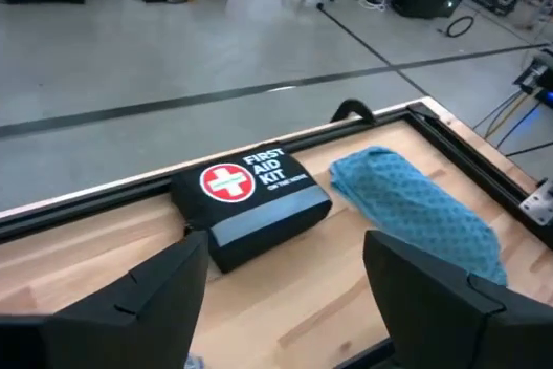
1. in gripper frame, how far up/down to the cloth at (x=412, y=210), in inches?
5.9 in down
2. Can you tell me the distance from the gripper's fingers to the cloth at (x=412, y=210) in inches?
17.4 in
